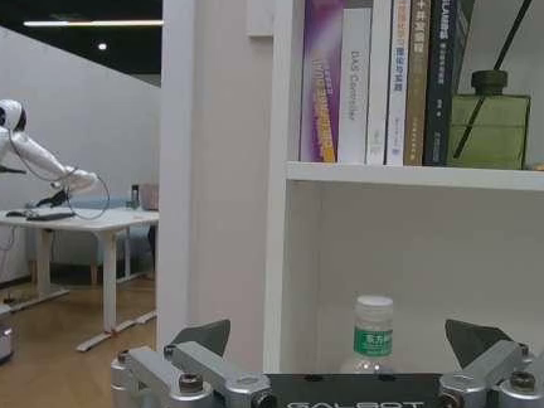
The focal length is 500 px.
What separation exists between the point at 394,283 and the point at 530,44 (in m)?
0.382

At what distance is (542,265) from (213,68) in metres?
0.565

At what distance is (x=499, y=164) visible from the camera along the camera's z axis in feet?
1.808

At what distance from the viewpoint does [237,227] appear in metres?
0.781

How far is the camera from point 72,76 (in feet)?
15.988

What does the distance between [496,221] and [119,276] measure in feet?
14.854

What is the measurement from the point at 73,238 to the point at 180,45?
409.7 cm

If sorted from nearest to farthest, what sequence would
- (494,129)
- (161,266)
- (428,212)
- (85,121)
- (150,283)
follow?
1. (494,129)
2. (428,212)
3. (161,266)
4. (150,283)
5. (85,121)

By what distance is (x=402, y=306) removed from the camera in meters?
0.710

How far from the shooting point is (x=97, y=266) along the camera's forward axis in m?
4.445

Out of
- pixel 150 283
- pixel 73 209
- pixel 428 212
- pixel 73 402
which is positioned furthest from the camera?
pixel 150 283

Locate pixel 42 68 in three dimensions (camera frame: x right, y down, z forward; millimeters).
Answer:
(-2008, -1186, 4534)

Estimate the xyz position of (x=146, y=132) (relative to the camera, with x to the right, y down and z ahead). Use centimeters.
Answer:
(-146.1, -83.2, 597.7)

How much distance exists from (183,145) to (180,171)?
1.63 inches

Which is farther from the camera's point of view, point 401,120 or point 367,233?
point 367,233

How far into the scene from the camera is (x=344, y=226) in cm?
72.7

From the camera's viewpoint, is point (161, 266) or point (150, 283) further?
point (150, 283)

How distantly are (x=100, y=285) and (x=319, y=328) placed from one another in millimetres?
4039

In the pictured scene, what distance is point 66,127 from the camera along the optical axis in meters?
4.779

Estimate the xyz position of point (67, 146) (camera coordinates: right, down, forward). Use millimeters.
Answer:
(-1899, -531, 4788)

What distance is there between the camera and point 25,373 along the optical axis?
2.627m

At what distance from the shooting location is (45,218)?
3.162 metres

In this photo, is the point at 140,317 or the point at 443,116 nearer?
the point at 443,116
